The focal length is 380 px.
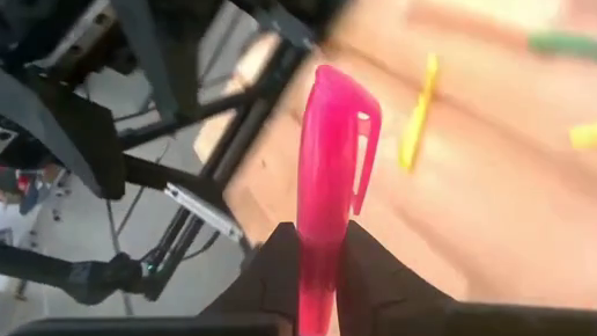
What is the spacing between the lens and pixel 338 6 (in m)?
0.599

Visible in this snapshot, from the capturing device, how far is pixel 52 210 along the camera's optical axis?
15.658 ft

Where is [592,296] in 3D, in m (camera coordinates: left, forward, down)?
(-0.229, 0.304, 0.100)

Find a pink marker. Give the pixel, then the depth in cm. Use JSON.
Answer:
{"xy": [326, 161], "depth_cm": 8.0}

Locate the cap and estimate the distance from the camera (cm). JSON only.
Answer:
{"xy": [315, 267], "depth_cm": 9.0}

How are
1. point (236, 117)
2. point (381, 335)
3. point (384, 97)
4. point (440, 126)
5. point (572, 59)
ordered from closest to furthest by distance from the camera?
point (381, 335) → point (572, 59) → point (440, 126) → point (384, 97) → point (236, 117)

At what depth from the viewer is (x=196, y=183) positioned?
0.654 m

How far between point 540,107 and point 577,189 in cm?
8.4

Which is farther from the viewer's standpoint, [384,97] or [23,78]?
[384,97]

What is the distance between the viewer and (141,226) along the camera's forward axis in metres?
2.808

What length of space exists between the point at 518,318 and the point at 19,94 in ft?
0.590

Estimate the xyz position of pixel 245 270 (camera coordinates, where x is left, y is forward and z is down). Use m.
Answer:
(0.010, 0.073, 0.020)

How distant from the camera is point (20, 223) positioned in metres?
4.720

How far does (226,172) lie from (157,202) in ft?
7.396

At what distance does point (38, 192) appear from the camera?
14.929 feet

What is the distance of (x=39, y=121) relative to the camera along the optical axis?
144mm

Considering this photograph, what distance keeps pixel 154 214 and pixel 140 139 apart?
233.4 centimetres

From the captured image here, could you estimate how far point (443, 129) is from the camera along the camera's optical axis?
0.427 meters

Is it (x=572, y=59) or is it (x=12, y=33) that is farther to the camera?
(x=572, y=59)
